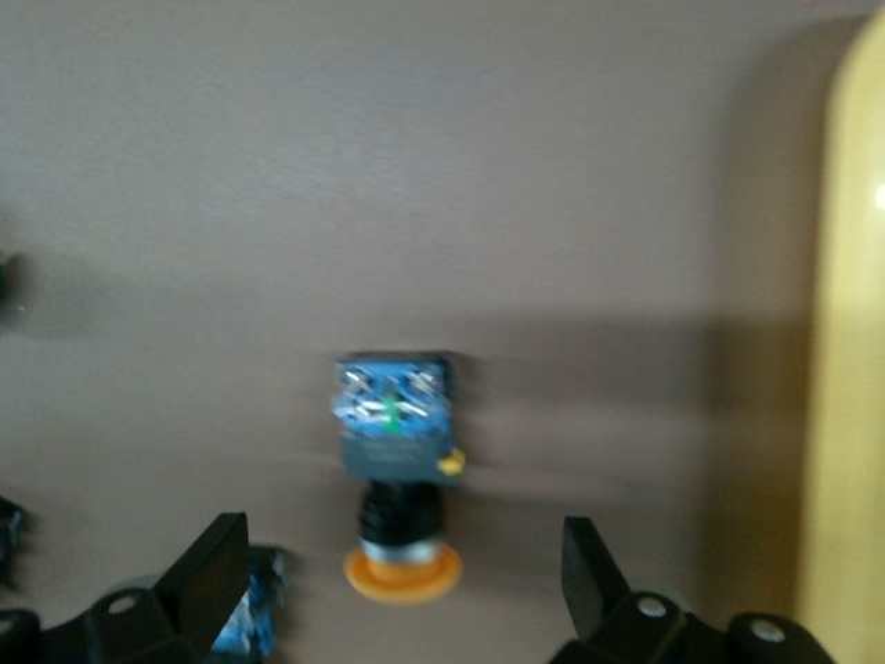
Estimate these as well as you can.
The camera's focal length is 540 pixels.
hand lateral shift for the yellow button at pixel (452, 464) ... right: 1.3 centimeters
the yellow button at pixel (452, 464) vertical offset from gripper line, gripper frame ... up: 1.7 centimeters
